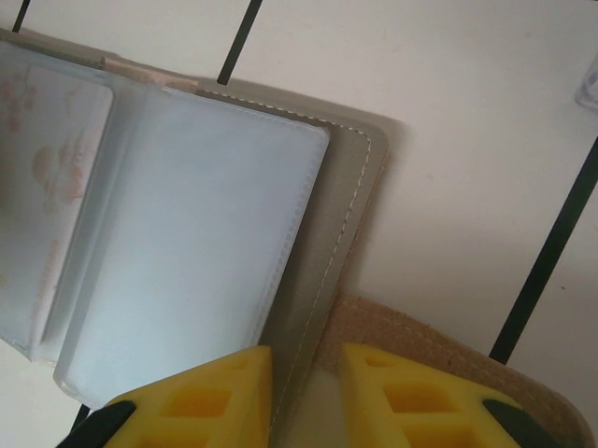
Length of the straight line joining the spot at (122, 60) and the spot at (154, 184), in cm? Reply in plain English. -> The real-world distance between the spot at (122, 60) and the spot at (154, 184) is approximately 5.3 cm.
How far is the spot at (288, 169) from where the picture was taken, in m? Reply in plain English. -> Relative to the camera, the spot at (288, 169) sits at a depth of 0.095 m.
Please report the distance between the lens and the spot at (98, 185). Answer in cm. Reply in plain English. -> The range from the camera to the spot at (98, 185) is 11.3 cm.
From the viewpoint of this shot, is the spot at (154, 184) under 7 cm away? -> no
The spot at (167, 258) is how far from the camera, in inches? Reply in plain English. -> From where the picture was taken, the spot at (167, 258) is about 4.1 in away.
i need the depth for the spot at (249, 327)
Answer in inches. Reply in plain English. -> The estimated depth of the spot at (249, 327) from the camera is 3.8 in.
